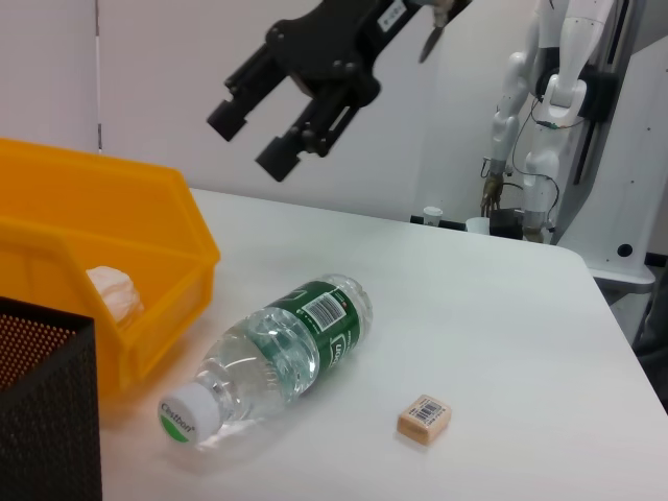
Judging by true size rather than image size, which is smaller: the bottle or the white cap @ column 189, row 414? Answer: the white cap
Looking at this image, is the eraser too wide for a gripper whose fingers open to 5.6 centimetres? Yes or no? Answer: no
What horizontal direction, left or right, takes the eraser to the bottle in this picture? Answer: left
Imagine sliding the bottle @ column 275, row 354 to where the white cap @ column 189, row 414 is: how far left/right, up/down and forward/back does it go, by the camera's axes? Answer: 4.0 centimetres left, 2.4 centimetres down, 4.7 centimetres back
